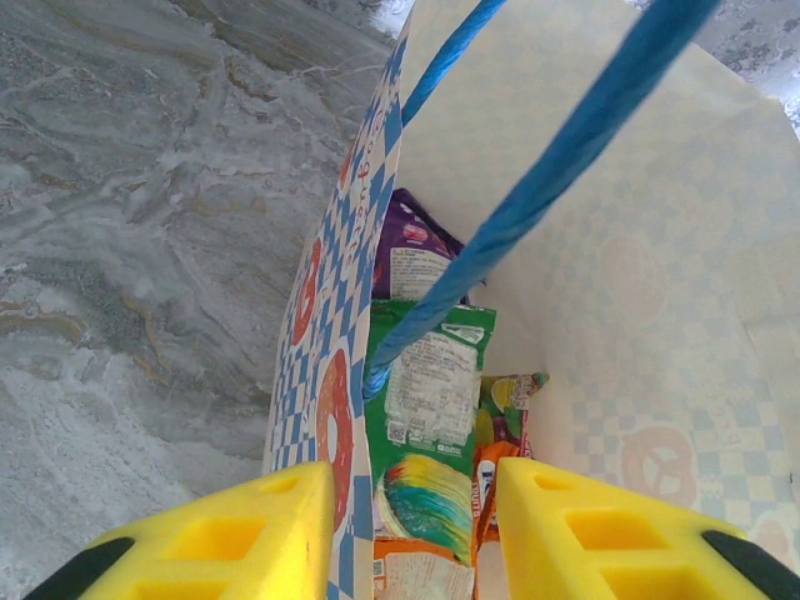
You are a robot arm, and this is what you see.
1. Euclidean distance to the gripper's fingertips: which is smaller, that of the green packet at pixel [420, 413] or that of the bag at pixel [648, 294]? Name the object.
The green packet.
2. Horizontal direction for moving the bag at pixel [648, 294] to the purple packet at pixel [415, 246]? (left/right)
Left.
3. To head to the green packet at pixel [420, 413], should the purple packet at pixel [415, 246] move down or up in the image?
Down.
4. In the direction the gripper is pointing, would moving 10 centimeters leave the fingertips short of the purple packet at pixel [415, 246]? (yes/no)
Yes.
